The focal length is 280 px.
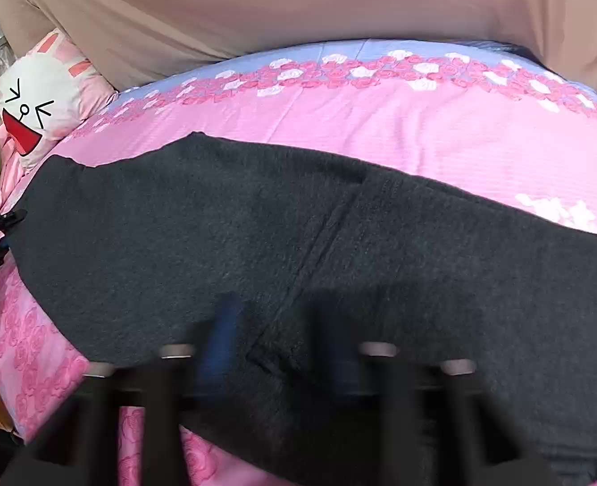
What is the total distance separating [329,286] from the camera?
0.460 ft

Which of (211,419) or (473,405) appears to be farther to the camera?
(211,419)

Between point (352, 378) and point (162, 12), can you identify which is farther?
point (162, 12)

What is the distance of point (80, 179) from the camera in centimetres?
27.5

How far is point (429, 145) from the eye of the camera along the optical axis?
19.5 centimetres

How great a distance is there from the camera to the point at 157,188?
22.2cm

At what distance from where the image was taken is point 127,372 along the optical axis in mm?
69

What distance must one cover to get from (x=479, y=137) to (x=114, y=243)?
12.91 inches

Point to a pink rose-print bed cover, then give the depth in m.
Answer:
(369,124), 0.227 m

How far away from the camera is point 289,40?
395 mm

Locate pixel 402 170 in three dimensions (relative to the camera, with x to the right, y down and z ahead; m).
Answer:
(0.075, -0.051, 0.183)

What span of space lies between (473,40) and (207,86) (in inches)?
19.14

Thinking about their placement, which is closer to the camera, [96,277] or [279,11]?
[96,277]

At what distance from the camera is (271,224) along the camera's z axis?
0.565ft

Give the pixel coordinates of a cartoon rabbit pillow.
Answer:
(43, 102)

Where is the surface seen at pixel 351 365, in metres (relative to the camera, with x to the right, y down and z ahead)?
(0.016, 0.037, 0.077)

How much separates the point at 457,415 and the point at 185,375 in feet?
0.256

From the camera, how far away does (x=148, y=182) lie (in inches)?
9.13

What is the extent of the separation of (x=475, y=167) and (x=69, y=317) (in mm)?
334
